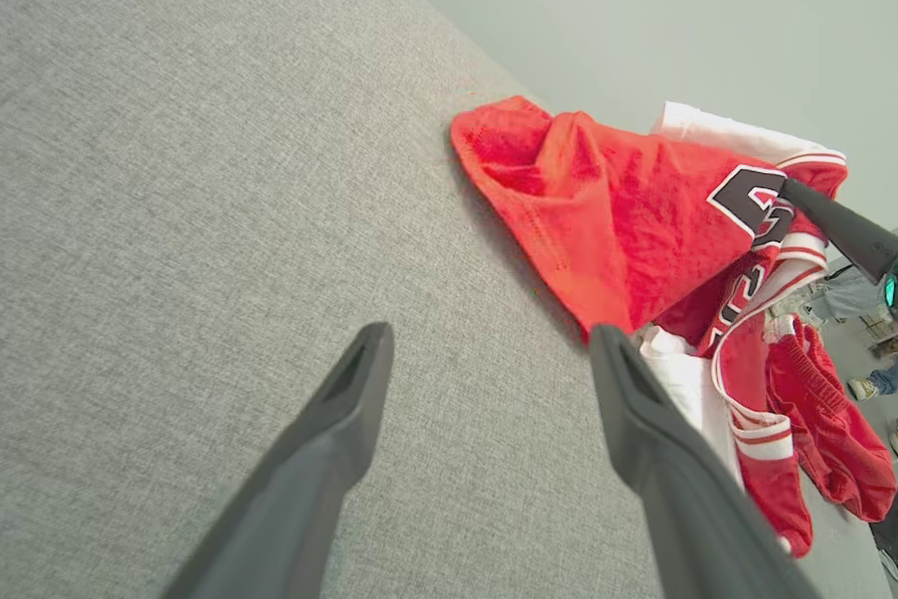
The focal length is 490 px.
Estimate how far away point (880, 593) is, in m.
0.429
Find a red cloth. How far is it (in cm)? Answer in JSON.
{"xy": [848, 465], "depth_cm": 39.9}
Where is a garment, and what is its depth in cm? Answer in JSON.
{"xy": [660, 234], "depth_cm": 29.5}
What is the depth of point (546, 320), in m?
0.257
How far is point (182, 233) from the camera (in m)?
0.160
